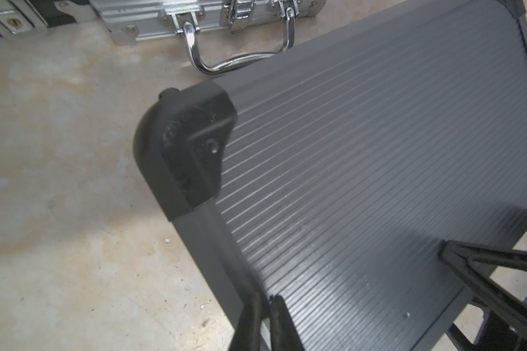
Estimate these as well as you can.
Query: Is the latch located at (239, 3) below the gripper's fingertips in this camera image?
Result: no
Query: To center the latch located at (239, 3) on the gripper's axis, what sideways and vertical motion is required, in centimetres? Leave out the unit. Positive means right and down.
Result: (-1.3, -13.0)
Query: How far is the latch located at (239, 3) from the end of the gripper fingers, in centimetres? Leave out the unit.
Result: 18.9
